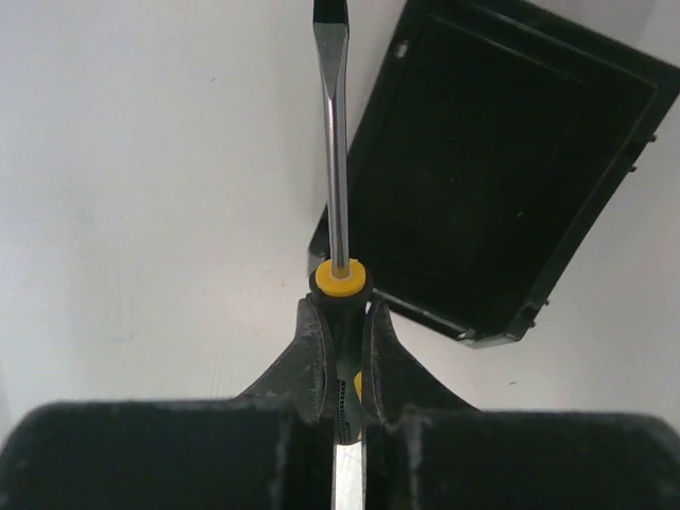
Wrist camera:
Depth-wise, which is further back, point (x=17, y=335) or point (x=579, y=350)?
Point (x=17, y=335).
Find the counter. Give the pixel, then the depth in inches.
(x=115, y=159), 13 inches
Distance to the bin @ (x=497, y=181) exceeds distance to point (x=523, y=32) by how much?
3 inches.
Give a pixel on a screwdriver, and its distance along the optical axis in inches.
(x=341, y=278), 5 inches
